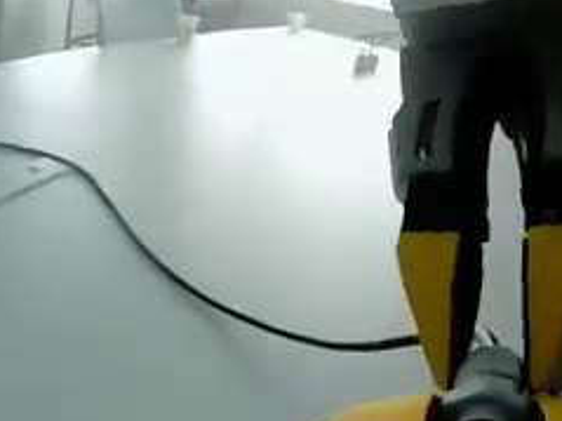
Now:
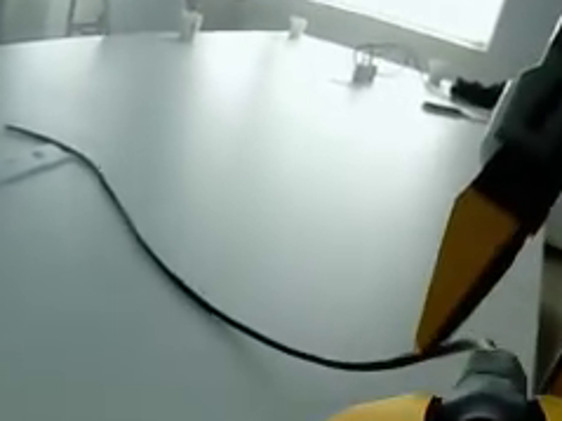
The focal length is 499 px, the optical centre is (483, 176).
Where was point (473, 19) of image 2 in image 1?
hidden
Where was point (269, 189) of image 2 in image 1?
[270, 185]
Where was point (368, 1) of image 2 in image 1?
out of view
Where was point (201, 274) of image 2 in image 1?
[201, 275]
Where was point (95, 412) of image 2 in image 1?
out of view
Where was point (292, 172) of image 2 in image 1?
[293, 167]
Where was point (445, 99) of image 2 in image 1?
hidden
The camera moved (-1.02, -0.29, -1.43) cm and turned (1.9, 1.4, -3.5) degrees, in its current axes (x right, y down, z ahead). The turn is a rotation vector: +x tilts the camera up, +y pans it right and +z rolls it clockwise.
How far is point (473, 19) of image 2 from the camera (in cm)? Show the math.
Match in image 1: hidden, so can't triangulate
Depth ≈ 248.3 cm
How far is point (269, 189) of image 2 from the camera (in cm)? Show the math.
Match in image 1: (270, 185)
Lens distortion: too large to triangulate
Depth ≈ 58.1 cm
